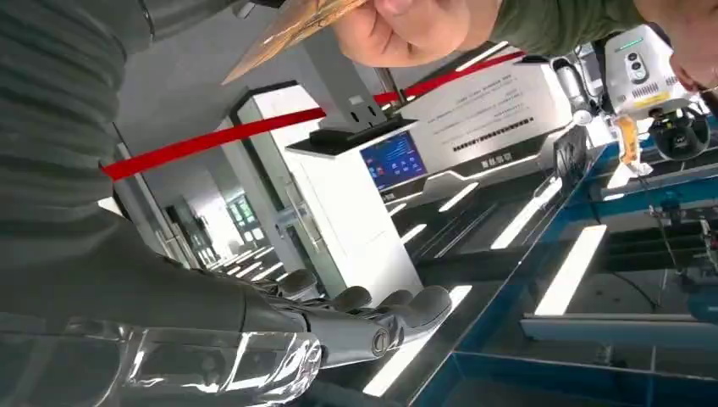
Which of these two is further from the camera: pixel (566,326), pixel (518,83)?
1: pixel (518,83)
2: pixel (566,326)
1
i need the depth for pixel (173,55)
1: 0.32 m
2: 0.62 m
3: 1.18 m
4: 2.25 m
4
Could you estimate how far pixel (468,96) is from the camera?
1: 7.76 m
2: 15.85 m
1
How long would a straight line from pixel (467,292) to pixel (562,363) be?
1: 1.57 m
2: 5.75 m
3: 0.82 m
4: 3.00 m
1
Which is nearer to us in this shot, pixel (467,292) or pixel (562,363)?
1: pixel (467,292)
2: pixel (562,363)
2
